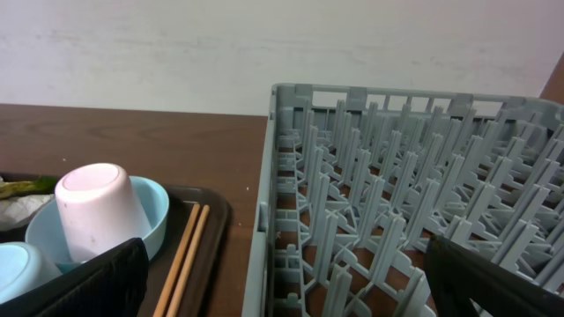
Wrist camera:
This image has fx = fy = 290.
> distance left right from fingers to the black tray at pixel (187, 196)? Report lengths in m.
I'd say 0.120 m left.
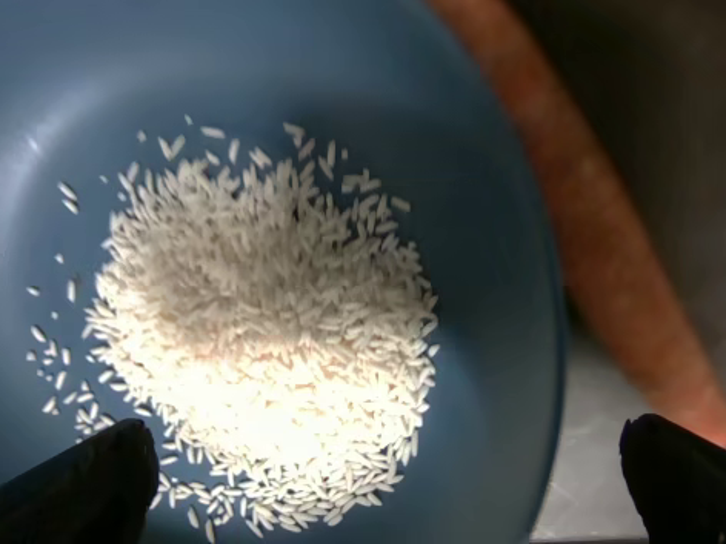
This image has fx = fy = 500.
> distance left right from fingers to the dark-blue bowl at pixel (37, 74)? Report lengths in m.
I'd say 0.102 m left.
